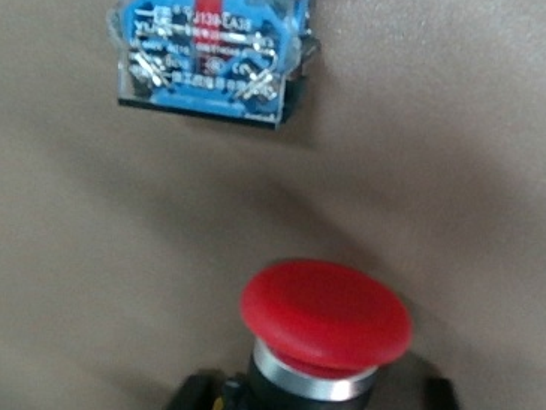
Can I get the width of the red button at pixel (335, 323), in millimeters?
38 millimeters

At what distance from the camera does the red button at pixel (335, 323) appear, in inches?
4.8 inches

